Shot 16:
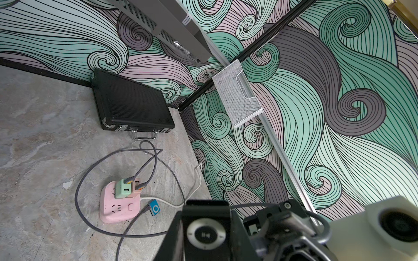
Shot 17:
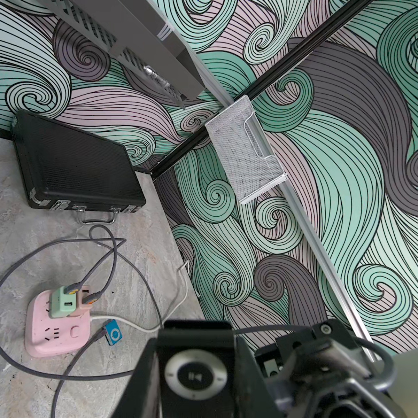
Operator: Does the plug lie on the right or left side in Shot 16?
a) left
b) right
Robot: a)
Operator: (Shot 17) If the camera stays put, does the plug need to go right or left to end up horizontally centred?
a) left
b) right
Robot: b)
